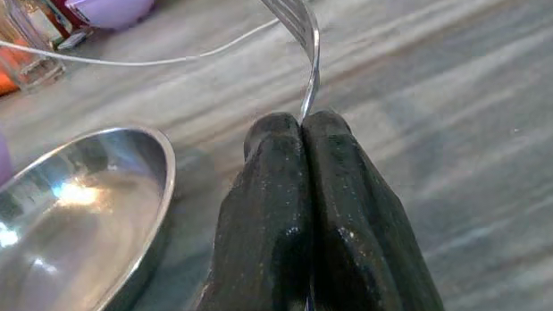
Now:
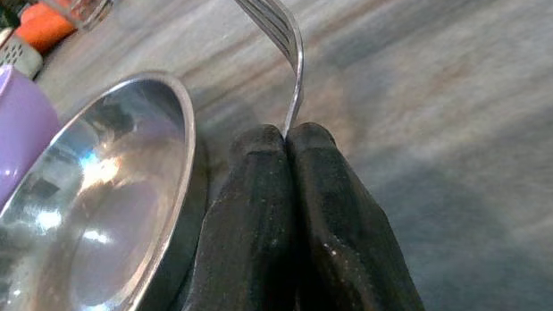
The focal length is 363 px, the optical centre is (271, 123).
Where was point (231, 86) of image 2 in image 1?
[192, 142]
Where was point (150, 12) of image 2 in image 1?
[108, 83]
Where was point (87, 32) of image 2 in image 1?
[30, 94]
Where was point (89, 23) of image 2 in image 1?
[34, 87]
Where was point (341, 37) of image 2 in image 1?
[278, 114]
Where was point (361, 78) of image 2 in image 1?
hidden
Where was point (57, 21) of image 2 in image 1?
out of view
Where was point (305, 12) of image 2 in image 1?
[252, 96]
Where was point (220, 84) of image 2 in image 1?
[182, 141]
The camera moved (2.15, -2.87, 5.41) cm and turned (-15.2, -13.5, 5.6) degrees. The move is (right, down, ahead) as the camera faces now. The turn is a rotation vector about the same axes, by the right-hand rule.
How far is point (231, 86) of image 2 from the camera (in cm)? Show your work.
Match in image 1: (192, 142)
Lens distortion: small
With the camera's turn undone = (192, 142) rotated by (15.2, 13.5, -5.6) degrees = (276, 48)
Disparity in x = 276 - 231 = 45 px
Pixels from centre = 276 - 271 = 5 px
Depth = (focal length * move right - pixels from centre * move ahead) / disparity = (363 * 2.15 - 5 * 5.41) / 45 = (780.45 - 27.05) / 45 = 753.4 / 45 = 16.7 cm
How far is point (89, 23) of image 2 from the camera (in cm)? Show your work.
Match in image 1: (34, 87)
Lens distortion: small
With the camera's turn undone = (34, 87) rotated by (15.2, 13.5, -5.6) degrees = (126, 13)
Disparity in x = 126 - 89 = 37 px
Pixels from centre = 126 - 271 = -145 px
Depth = (focal length * move right - pixels from centre * move ahead) / disparity = (363 * 2.15 - (-145) * 5.41) / 37 = (780.45 - (-784.45)) / 37 = 1564.9 / 37 = 42.3 cm
